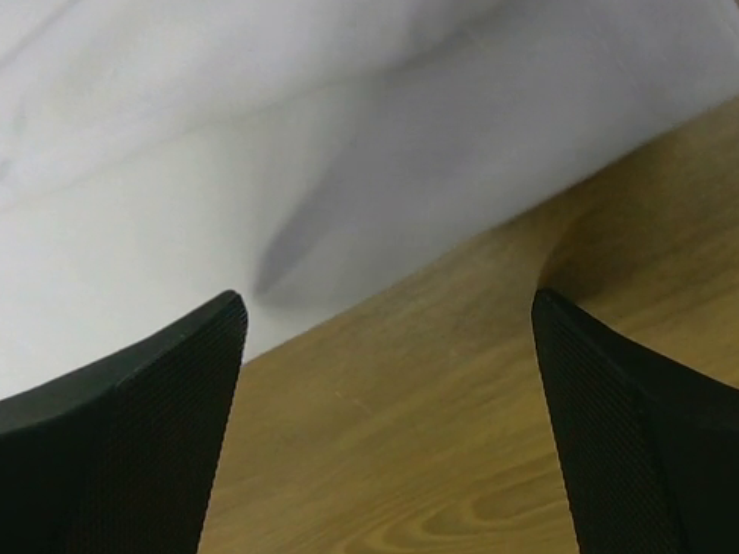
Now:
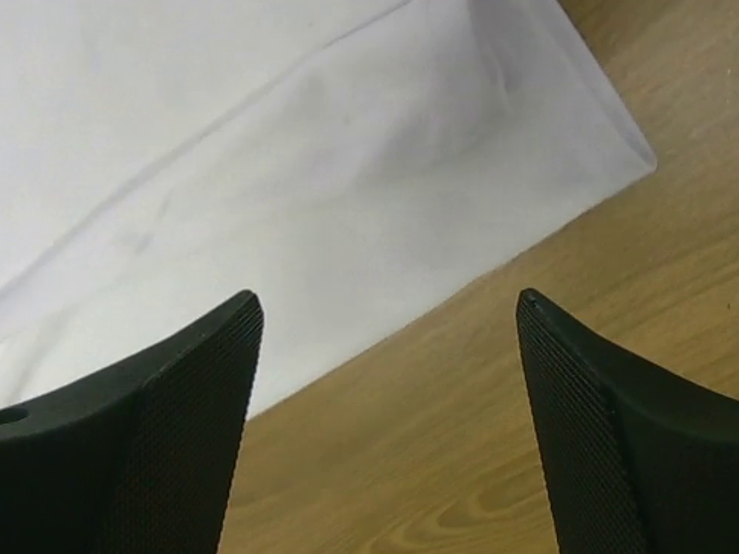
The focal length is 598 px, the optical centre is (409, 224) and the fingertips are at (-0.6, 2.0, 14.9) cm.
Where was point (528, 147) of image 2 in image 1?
[556, 36]
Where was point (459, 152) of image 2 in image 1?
[448, 40]
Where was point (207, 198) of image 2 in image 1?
[79, 106]
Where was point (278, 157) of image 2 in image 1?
[174, 42]
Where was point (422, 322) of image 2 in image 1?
[394, 293]
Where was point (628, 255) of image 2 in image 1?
[697, 207]
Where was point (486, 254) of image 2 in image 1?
[483, 202]
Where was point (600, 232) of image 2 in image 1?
[659, 172]
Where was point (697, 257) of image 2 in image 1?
out of view
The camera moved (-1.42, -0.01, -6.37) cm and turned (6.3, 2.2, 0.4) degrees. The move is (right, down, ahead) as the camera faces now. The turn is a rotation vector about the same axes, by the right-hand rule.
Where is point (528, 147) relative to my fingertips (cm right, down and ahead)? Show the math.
Same point in image 1: (556, 36)
Lens distortion: small
With the camera's turn undone = (556, 36) rotated by (-6.3, -2.2, -0.4) degrees = (527, 106)
Parallax in y = 106 - 147 = -41 px
Pixels from centre = 106 - 224 = -118 px
Depth = (focal length × move down - pixels from centre × move ahead) / parallax = (598 × (-0.01) - (-118) × (-6.37)) / (-41) = (-5.98 - 751.66) / (-41) = -757.64 / (-41) = 18.5 cm
Right of the camera = (x - centre x) × depth / focal length = (528 - 409) × 18.5 / 598 = 3.7 cm
Down from the camera = (y - centre y) × depth / focal length = (147 - 224) × 18.5 / 598 = -2.4 cm
Offset = (right, down, depth) - fingertips = (3.7, -2.4, 18.5) - (-0.6, 2.0, 14.9) = (4.3, -4.4, 3.6) cm
Between the fingers? no
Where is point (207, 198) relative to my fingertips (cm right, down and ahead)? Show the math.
Same point in image 1: (79, 106)
Lens distortion: small
With the camera's turn undone = (79, 106) rotated by (-6.3, -2.2, -0.4) degrees = (53, 174)
Parallax in x = 53 - 207 = -154 px
Pixels from centre = 53 - 409 = -356 px
Depth = (focal length × move right - pixels from centre × move ahead) / parallax = (598 × (-1.42) - (-356) × (-6.37)) / (-154) = (-849.16 - 2267.72) / (-154) = -3116.88 / (-154) = 20.2 cm
Right of the camera = (x - centre x) × depth / focal length = (207 - 409) × 20.2 / 598 = -6.8 cm
Down from the camera = (y - centre y) × depth / focal length = (198 - 224) × 20.2 / 598 = -0.9 cm
Offset = (right, down, depth) - fingertips = (-6.8, -0.9, 20.2) - (-0.6, 2.0, 14.9) = (-6.2, -2.9, 5.3) cm
Between the fingers? no
